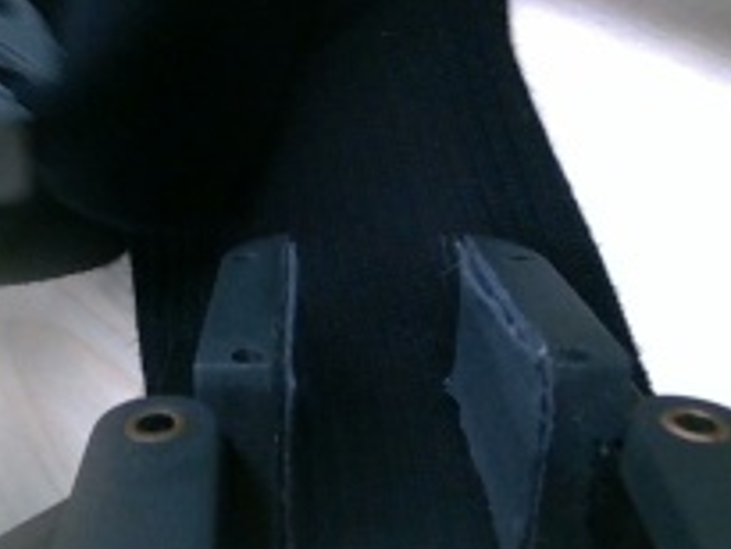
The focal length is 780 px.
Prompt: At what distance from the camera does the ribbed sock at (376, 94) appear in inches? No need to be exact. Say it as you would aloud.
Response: Five inches.

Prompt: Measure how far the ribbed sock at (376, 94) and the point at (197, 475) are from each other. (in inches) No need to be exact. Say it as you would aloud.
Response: Three inches.

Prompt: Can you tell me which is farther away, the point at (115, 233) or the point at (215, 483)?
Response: The point at (115, 233).

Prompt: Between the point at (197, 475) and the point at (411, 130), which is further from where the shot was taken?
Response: The point at (411, 130).

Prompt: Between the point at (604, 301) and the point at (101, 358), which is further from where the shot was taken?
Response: The point at (101, 358).

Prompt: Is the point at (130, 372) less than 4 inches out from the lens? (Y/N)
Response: N.

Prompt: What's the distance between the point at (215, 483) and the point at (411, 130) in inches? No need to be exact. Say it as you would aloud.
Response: Three inches.

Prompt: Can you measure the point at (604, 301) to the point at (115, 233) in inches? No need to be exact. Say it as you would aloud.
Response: Three inches.

